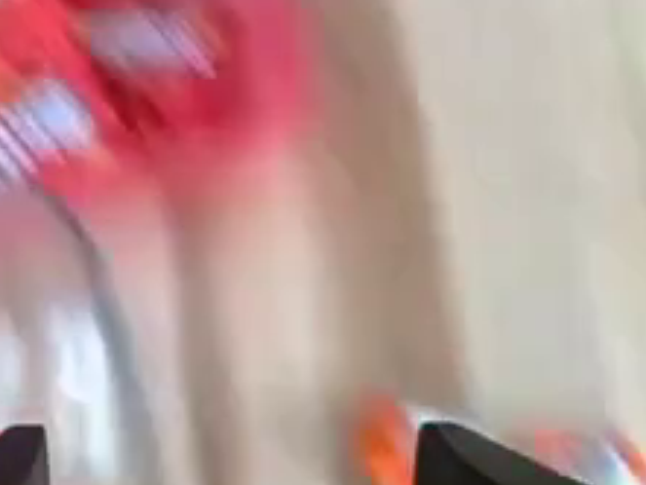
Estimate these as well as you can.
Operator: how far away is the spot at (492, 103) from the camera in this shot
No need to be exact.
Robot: 13 in or so.
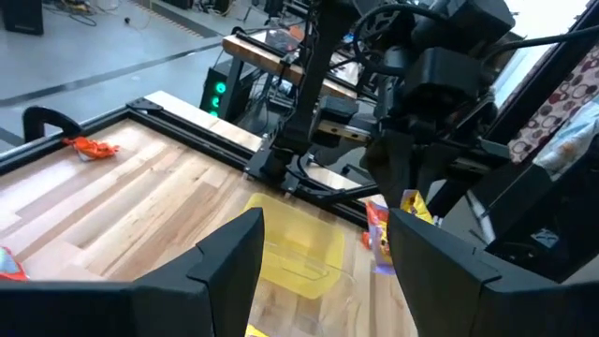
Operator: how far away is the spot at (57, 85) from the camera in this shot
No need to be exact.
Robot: 87 in or so.
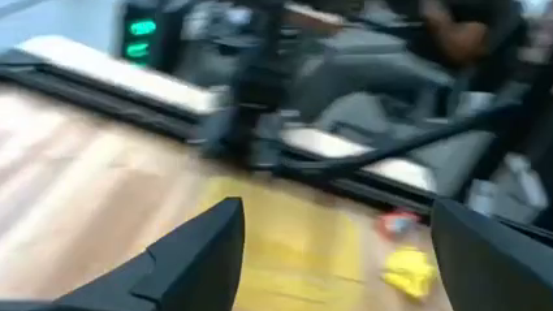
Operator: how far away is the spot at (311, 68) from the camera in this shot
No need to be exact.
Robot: 87 in or so.
